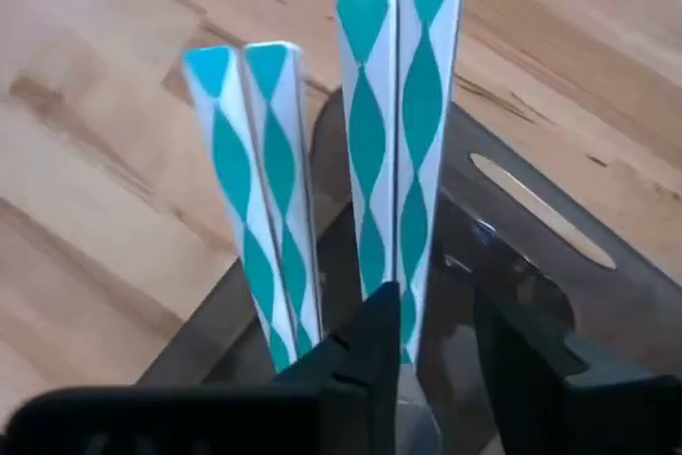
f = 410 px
**Question:** Is the teal-patterned utensil at pixel (422, 153) less than 60 mm from where the fingers end?
**Answer:** yes

**Question:** Is the teal-and-white diamond-patterned handle at pixel (209, 63) less than 200 mm from where the fingers end?
**Answer:** yes

